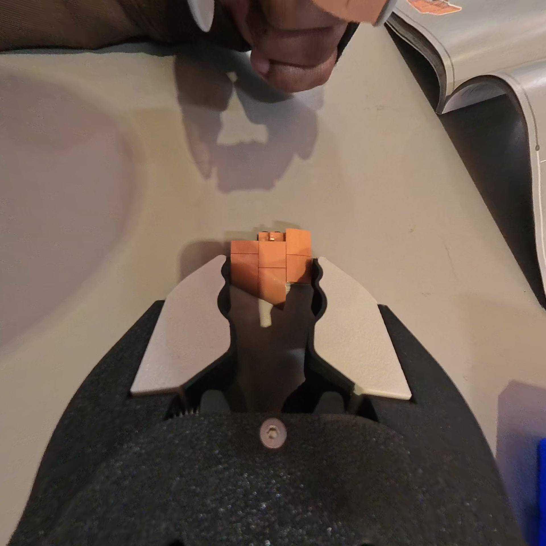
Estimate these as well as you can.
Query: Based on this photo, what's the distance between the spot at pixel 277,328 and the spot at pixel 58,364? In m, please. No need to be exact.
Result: 0.13 meters
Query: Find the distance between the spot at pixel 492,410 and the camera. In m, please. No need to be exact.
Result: 0.14 meters
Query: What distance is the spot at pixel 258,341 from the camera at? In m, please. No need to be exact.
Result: 0.14 meters
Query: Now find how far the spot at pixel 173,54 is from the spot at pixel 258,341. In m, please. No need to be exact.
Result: 0.22 meters
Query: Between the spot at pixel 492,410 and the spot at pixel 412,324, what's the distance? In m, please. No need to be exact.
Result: 0.07 meters
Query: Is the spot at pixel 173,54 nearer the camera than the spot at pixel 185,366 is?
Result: nope
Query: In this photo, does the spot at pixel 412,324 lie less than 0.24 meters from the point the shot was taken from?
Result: yep
